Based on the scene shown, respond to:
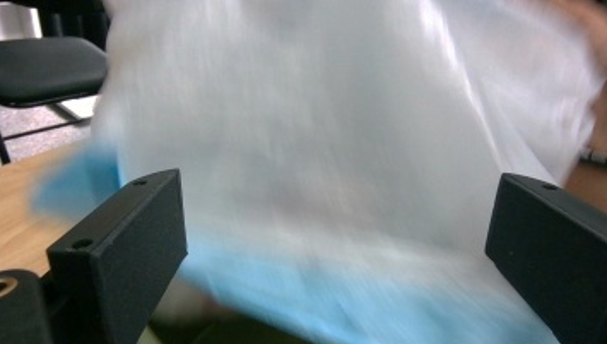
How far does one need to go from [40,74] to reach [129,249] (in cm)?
120.4

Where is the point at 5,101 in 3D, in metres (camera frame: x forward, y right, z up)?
(0.936, -0.756, 0.178)

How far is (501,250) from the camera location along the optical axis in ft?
0.318

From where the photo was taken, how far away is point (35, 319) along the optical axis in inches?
2.11

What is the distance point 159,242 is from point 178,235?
0.036 feet

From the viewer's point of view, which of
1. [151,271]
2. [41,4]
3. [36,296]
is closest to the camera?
[36,296]

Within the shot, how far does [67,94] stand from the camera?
1027mm

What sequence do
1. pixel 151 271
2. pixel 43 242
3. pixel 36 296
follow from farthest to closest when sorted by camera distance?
pixel 43 242
pixel 151 271
pixel 36 296

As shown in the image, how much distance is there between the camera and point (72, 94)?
1.038m

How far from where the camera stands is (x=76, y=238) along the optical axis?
66mm

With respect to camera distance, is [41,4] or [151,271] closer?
[151,271]

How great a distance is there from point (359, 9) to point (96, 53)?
1.283 metres

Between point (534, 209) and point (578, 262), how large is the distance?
15 mm

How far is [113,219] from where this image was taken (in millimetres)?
72

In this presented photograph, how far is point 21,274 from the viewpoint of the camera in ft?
0.207

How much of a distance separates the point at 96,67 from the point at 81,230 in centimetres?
125.0

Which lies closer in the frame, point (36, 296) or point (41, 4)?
point (36, 296)

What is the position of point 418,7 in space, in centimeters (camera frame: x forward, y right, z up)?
(17.2, 5.3, 7.6)

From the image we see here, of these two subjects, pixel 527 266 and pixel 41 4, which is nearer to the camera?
pixel 527 266

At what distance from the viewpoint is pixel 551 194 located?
85 millimetres

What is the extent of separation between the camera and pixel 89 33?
2.037 meters

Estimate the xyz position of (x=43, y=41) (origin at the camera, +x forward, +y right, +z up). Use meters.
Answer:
(1.183, -0.831, 0.416)

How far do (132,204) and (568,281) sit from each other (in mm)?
92
